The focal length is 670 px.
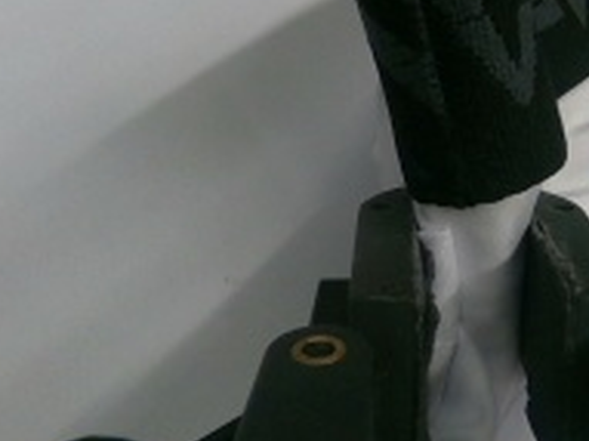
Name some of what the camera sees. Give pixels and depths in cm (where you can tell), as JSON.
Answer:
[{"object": "pinched white cloth", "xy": [470, 343], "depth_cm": 8.4}, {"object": "black band", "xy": [454, 32]}]

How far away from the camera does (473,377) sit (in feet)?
0.27

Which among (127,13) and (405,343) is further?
(127,13)

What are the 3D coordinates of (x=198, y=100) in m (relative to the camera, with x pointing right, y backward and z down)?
(-0.016, -0.117, -0.020)

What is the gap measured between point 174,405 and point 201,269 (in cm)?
2.0

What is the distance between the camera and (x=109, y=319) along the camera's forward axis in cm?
10.1

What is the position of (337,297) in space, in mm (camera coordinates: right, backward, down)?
(6, -86, 10)

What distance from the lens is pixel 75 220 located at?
0.11 m

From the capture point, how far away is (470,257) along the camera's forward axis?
81 mm

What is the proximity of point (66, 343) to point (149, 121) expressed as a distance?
3.8 centimetres

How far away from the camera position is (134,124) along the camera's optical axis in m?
0.12

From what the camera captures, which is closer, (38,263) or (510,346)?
(510,346)

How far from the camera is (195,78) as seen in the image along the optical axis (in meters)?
0.12

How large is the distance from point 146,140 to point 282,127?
2.2 cm

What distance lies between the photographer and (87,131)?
114 mm

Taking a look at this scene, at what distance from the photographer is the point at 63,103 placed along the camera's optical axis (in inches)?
4.62

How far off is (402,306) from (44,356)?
5.2 centimetres

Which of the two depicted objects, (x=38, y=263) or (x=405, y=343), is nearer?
(x=405, y=343)
